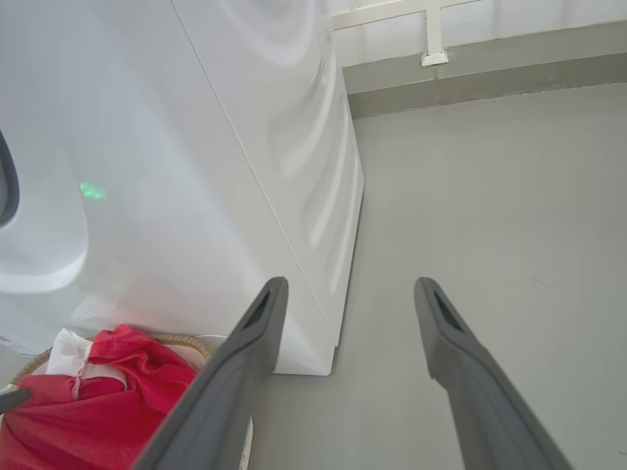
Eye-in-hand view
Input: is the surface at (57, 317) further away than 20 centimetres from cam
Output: yep
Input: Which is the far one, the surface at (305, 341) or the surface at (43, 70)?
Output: the surface at (305, 341)
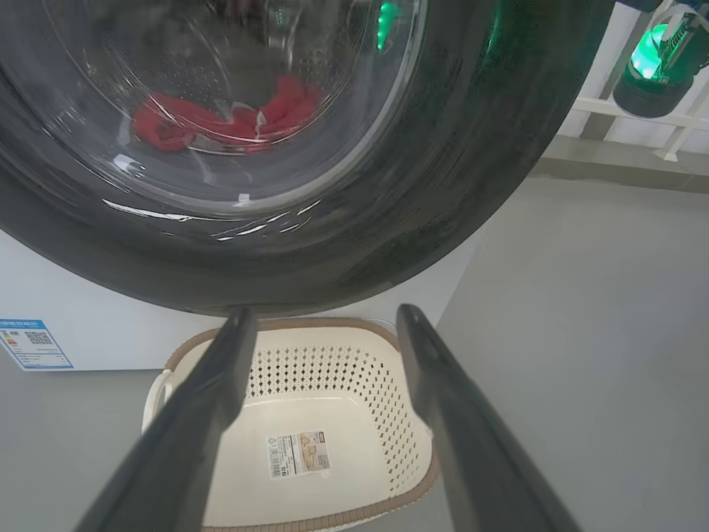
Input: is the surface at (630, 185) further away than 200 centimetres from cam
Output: nope
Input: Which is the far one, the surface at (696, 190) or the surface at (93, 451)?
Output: the surface at (696, 190)
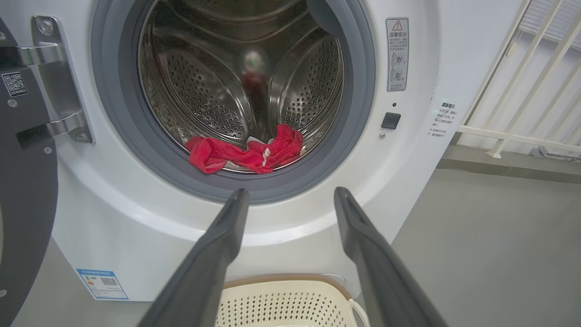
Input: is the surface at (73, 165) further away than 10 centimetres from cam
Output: yep
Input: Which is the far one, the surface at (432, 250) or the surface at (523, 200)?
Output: the surface at (523, 200)
